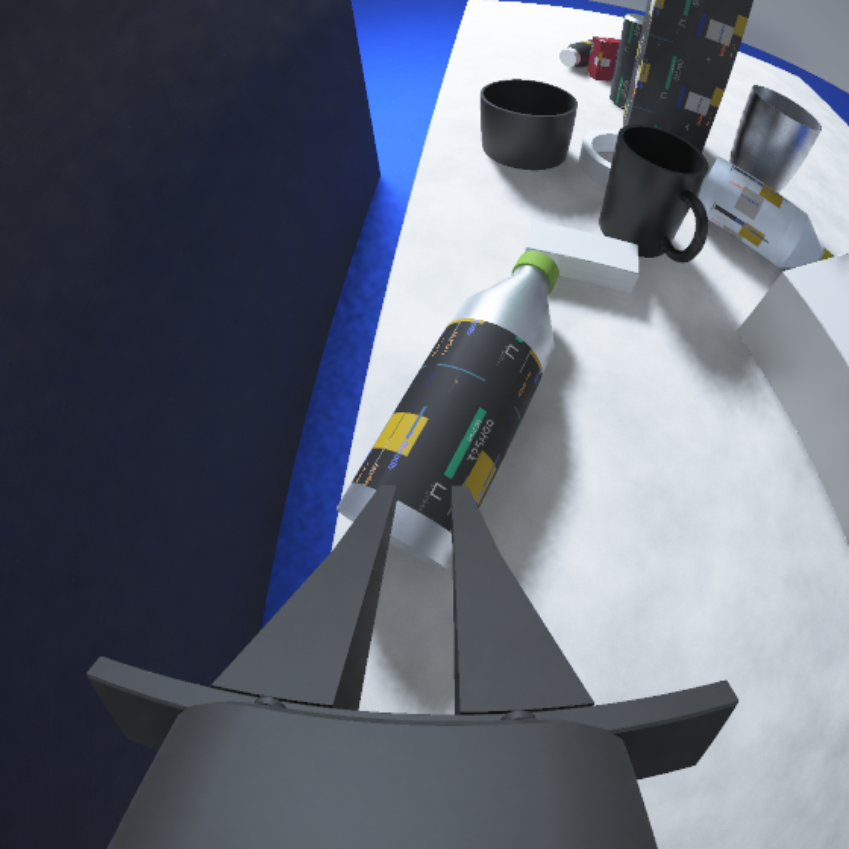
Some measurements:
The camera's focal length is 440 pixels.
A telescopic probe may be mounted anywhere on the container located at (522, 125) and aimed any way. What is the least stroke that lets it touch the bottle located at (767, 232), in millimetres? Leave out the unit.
136
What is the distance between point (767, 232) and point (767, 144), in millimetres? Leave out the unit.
111
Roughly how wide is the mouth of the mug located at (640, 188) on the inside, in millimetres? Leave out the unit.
67
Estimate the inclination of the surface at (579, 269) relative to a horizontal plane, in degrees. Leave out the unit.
90
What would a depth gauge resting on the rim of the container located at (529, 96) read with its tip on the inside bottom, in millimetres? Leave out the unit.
59
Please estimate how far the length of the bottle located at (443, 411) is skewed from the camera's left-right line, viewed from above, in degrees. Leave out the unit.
62
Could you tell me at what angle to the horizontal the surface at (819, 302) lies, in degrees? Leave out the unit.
0
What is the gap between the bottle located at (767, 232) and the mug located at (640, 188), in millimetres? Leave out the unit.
37
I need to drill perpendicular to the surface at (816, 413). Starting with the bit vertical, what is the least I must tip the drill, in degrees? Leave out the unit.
90
